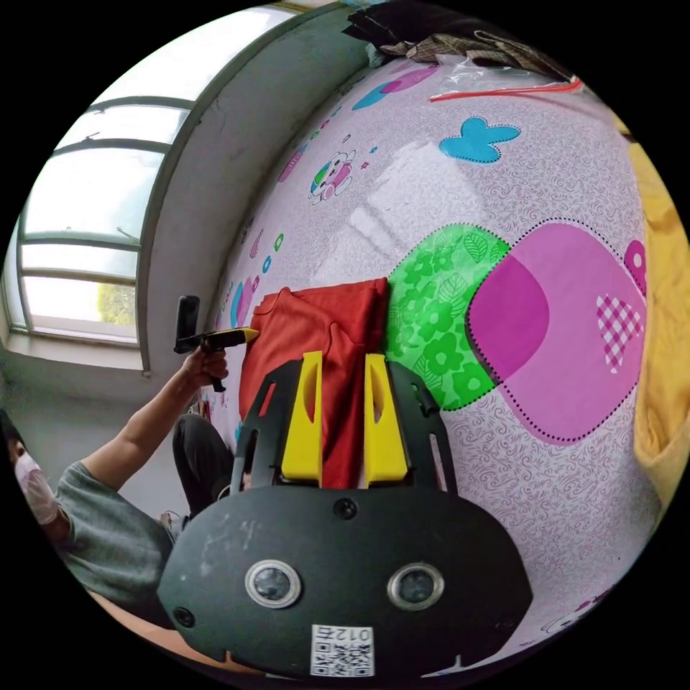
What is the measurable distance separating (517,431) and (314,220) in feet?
1.120

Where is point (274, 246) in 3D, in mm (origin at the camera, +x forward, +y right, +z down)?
(372, -151, -217)

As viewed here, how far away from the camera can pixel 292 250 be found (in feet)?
0.997

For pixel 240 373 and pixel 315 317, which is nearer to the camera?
pixel 315 317

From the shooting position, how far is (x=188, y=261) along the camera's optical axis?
2.349 ft

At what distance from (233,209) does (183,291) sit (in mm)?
492

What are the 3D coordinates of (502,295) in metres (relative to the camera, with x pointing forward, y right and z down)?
(0.101, 0.098, -0.035)

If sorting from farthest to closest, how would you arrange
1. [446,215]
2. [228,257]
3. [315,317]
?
[228,257], [315,317], [446,215]

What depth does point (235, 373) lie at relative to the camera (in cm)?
47.0

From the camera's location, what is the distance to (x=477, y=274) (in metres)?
0.113

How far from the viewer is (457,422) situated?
0.378 ft

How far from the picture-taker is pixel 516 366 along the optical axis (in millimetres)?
93

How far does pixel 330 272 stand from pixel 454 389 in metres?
0.180

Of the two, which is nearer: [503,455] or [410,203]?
[503,455]

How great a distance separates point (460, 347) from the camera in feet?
0.393

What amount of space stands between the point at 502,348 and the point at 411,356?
6.5 cm

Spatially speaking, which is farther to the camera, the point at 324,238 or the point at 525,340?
the point at 324,238

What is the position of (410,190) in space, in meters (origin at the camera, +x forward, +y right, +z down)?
(0.153, 0.062, -0.156)

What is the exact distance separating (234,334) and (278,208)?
1.079ft

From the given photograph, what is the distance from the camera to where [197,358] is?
1.047 feet

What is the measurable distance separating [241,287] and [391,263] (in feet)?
1.645

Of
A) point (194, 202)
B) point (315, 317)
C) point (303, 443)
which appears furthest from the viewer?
point (194, 202)

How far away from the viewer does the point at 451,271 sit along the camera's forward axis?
126 mm
